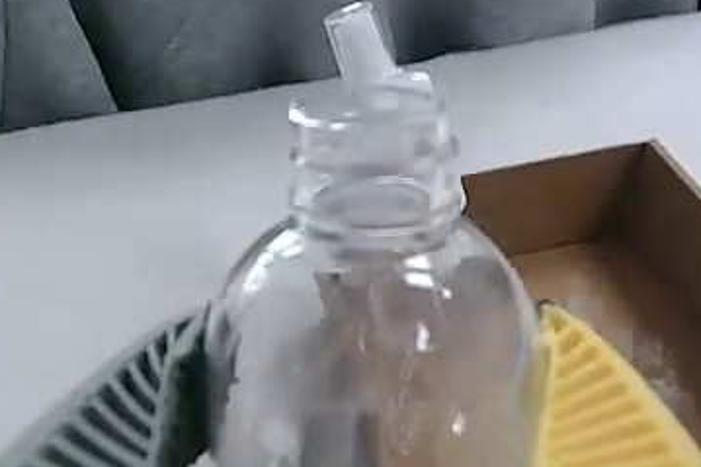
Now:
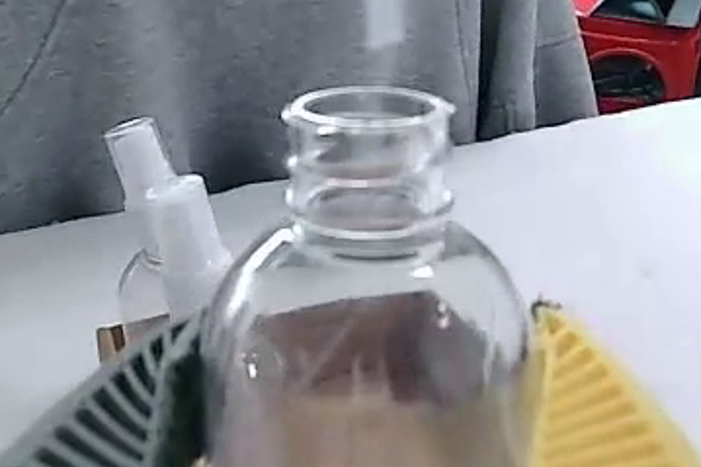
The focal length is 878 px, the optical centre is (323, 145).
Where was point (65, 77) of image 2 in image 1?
out of view
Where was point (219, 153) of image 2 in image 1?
[422, 22]
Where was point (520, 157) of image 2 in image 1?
out of view
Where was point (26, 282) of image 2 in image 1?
[238, 146]
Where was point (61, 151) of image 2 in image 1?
[266, 18]
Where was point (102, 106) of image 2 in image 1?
out of view
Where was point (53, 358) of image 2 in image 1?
[268, 221]
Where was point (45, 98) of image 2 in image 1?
out of view
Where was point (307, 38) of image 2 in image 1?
out of view
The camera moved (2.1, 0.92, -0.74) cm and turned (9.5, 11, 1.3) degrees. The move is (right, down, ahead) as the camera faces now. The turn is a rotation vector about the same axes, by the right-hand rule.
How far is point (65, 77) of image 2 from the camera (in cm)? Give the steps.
In image 1: out of view, so can't triangulate
Depth ≈ 52.4 cm
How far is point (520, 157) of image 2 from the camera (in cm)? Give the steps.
In image 1: out of view, so can't triangulate
Depth ≈ 56.3 cm
